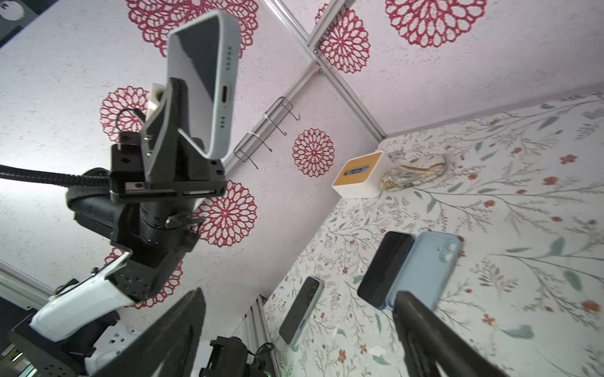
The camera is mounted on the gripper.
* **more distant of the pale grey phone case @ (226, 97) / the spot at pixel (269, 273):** the spot at pixel (269, 273)
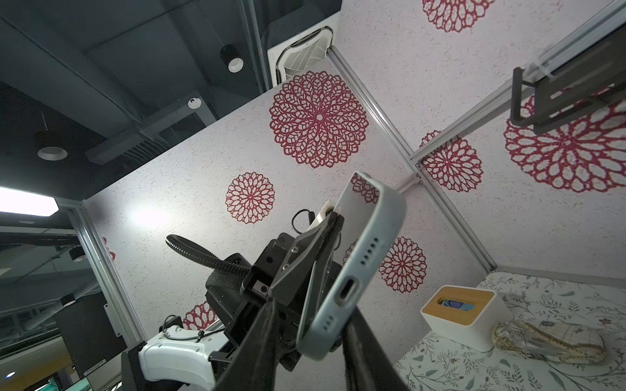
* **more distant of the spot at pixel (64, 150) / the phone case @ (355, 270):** the spot at pixel (64, 150)
